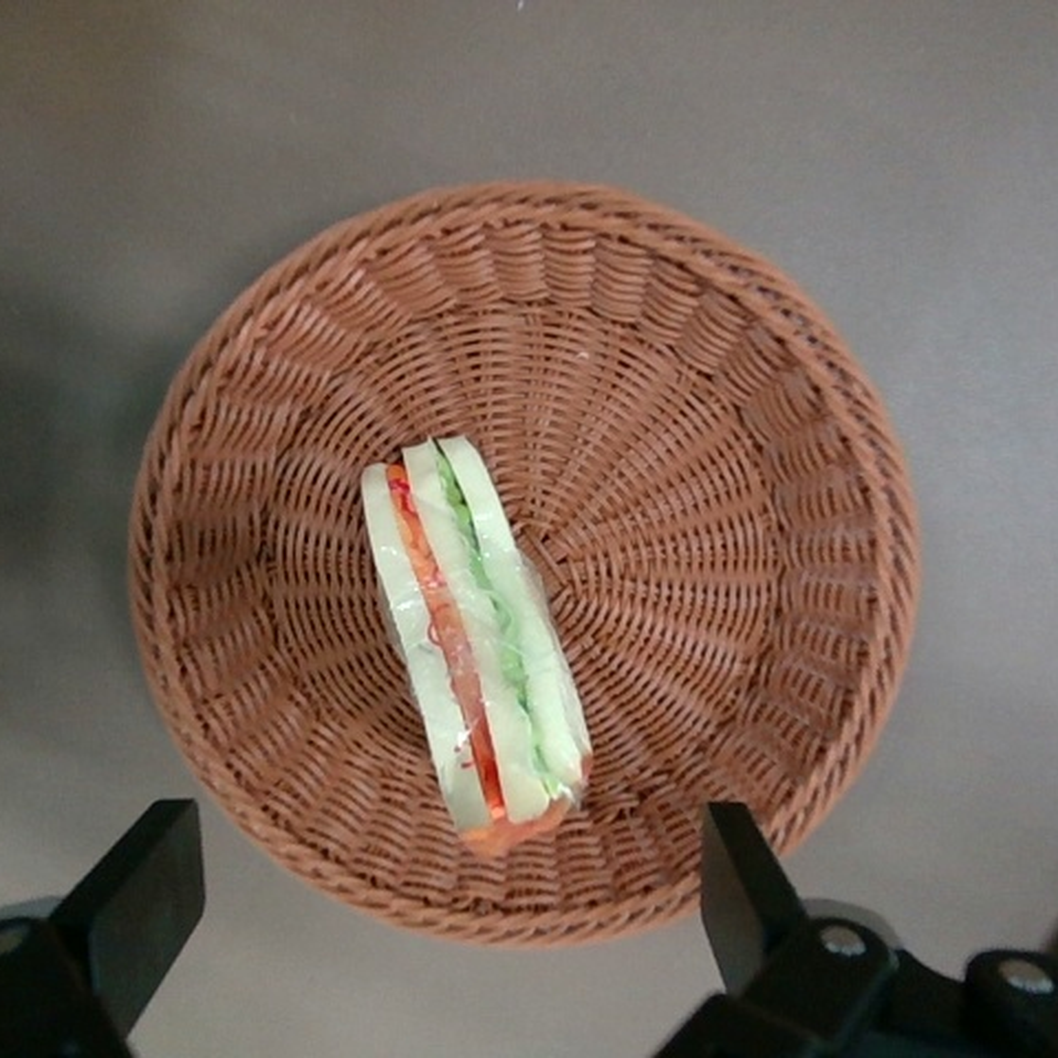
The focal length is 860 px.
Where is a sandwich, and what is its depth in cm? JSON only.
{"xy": [488, 673], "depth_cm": 27.8}
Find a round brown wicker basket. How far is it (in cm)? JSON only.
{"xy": [679, 430], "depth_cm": 34.1}
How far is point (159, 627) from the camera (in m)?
0.323
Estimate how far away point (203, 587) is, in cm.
34.0
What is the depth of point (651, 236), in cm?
28.9
